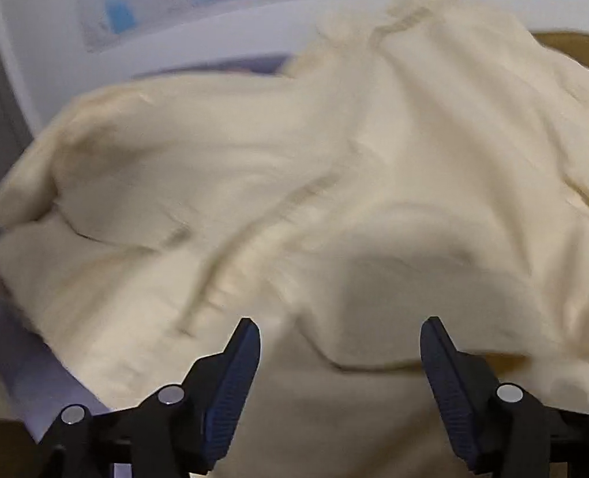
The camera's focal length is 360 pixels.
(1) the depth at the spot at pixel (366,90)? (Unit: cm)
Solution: Close to 31cm.
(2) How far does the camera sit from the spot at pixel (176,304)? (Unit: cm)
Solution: Maybe 22cm.
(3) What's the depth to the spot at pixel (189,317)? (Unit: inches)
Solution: Approximately 9in.
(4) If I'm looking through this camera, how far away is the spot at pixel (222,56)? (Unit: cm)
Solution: The spot at pixel (222,56) sits about 59cm away.
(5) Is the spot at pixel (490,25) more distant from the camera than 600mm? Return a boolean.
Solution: false
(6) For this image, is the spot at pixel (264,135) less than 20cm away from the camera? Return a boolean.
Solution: false
